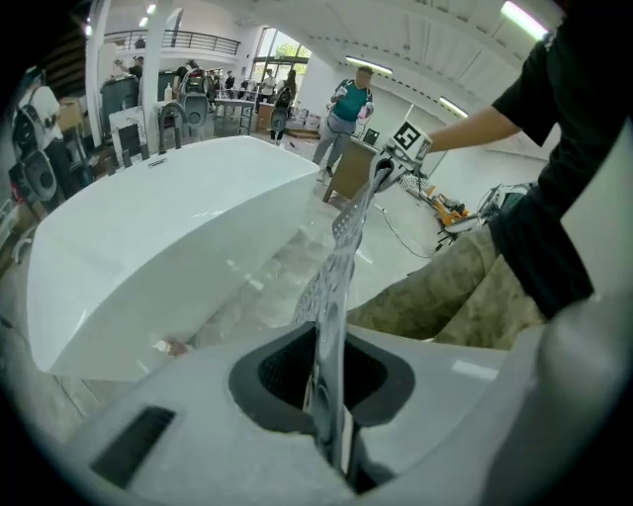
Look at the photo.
How far into the scene is the surface at (x=297, y=295), counting from the camera? (Unit: cm)

92

Which is farther from the spot the photo was taken from, the surface at (x=365, y=258) or the surface at (x=227, y=125)?

surface at (x=227, y=125)

how far apart the surface at (x=227, y=125) and the surface at (x=307, y=274)
(Unit: cm)

363

